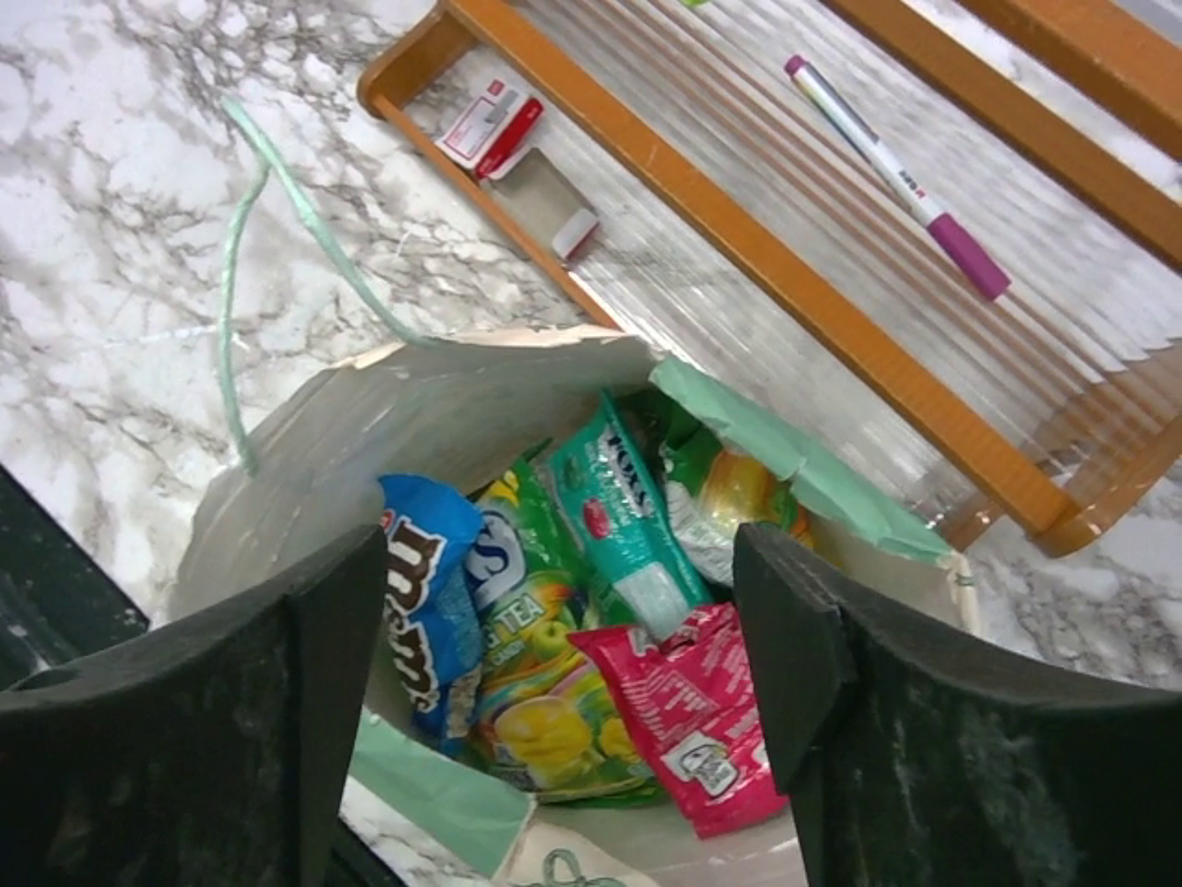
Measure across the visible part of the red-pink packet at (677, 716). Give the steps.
True size ≈ 6.8 cm
Edges: (658, 645), (710, 836)
Size in the image = sqrt((710 - 658)^2 + (836 - 645)^2) = 198 px
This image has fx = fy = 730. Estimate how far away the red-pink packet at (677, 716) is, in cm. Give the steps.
Distance = focal length * true size / size in the image = 730 * 6.8 / 198 = 25.1 cm
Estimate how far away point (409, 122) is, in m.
0.498
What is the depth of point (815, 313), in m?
0.306
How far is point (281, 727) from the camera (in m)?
0.096
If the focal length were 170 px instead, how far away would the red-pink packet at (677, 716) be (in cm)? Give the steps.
Distance = focal length * true size / size in the image = 170 * 6.8 / 198 = 5.8 cm
